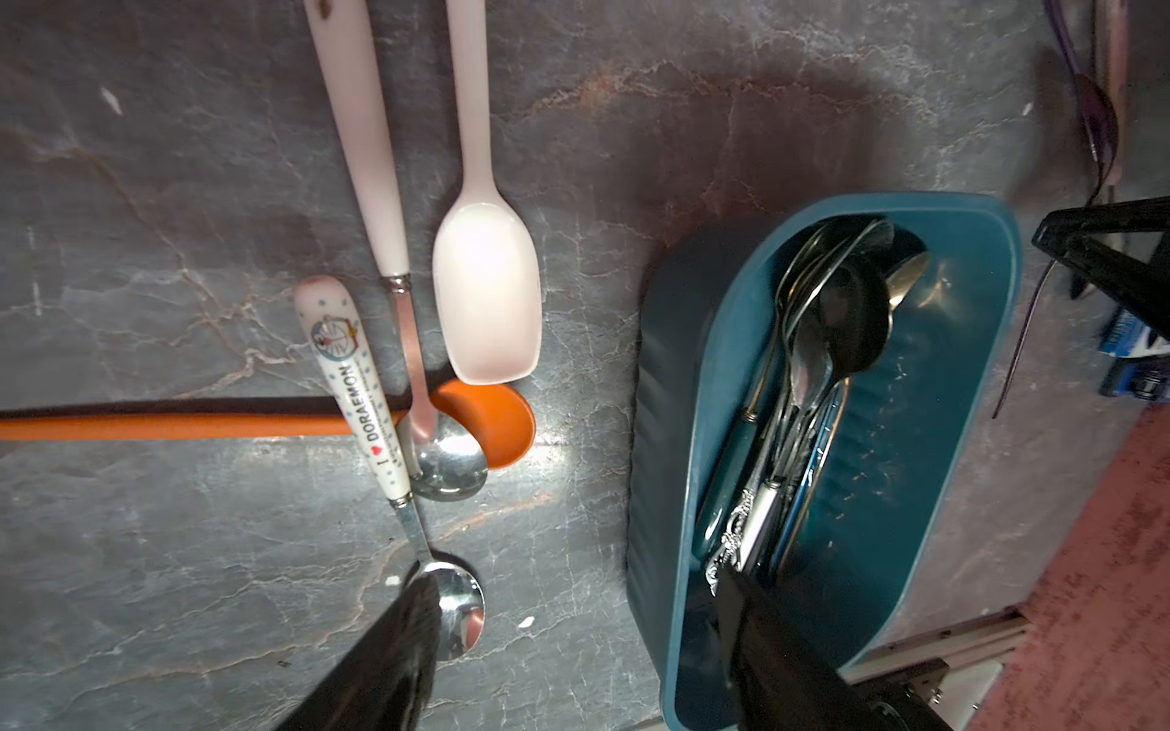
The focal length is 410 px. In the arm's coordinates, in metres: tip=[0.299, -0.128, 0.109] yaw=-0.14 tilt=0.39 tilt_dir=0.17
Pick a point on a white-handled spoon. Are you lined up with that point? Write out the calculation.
White-handled spoon: at (326, 310)
Where the gripper would land: (506, 425)
Offset right in the picture ≈ -0.053 m
Offset up in the picture ≈ 0.052 m
Picture right, in the arm's axes = (cos(yaw), sin(yaw)) = (cos(-0.14), sin(-0.14)) = (0.990, -0.140)
Picture up, in the arm's axes = (-sin(yaw), cos(yaw)) = (0.140, 0.990)
Move = offset right × picture right + offset up × picture up = -0.053 × (0.990, -0.140) + 0.052 × (0.140, 0.990) = (-0.045, 0.059) m
New position = tip + move = (0.299, -0.128) + (-0.045, 0.059) = (0.254, -0.069) m
Distance to move = √((-0.045)² + 0.059²) = 0.074 m
Lined up (within 0.02 m)? 0.074 ≥ 0.02, so no
